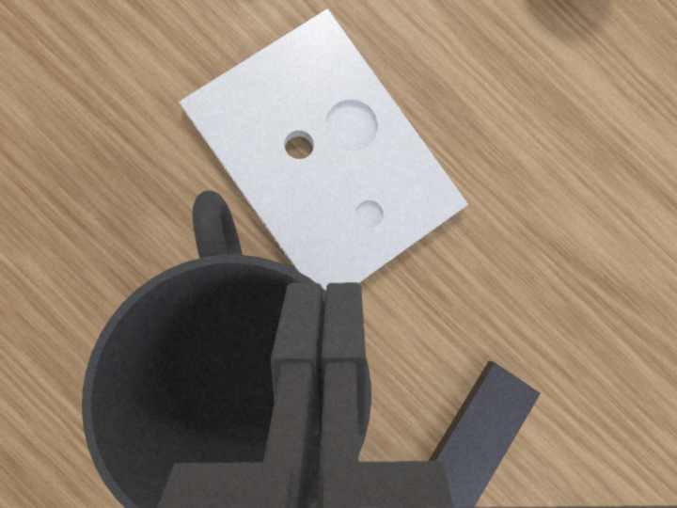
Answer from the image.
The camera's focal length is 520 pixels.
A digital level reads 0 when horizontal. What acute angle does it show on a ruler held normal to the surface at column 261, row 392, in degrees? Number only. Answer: 90
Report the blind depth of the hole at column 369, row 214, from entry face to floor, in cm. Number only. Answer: 0.3
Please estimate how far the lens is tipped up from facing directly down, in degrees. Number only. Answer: 8
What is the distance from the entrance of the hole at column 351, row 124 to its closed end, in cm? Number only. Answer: 0.4
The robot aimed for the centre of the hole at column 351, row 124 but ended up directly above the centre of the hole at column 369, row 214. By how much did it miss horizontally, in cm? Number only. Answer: 5.0
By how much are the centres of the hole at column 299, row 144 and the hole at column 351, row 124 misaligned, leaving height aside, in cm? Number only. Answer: 3.1
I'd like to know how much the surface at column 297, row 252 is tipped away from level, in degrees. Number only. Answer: 0
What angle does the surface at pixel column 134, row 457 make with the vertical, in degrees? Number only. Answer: 0
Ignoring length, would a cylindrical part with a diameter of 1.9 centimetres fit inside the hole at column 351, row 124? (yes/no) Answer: Yes
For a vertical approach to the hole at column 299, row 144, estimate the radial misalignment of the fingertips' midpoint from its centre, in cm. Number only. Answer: 8.9
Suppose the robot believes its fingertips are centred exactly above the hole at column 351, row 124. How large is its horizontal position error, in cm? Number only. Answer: 10.3
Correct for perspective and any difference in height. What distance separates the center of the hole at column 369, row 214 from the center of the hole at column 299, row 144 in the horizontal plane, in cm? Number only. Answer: 5.3
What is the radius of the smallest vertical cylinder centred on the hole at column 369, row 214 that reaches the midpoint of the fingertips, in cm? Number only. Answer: 6.1
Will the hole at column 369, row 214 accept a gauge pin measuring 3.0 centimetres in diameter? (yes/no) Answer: No
